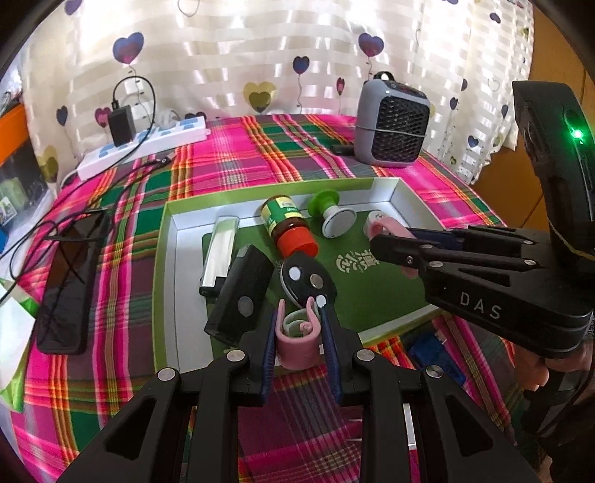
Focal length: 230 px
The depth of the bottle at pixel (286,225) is 0.168 m.
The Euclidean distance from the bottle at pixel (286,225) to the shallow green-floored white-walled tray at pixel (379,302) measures 0.092 m.
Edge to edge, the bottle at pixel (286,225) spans 0.029 m.
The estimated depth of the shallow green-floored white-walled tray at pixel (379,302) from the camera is 0.167 m.
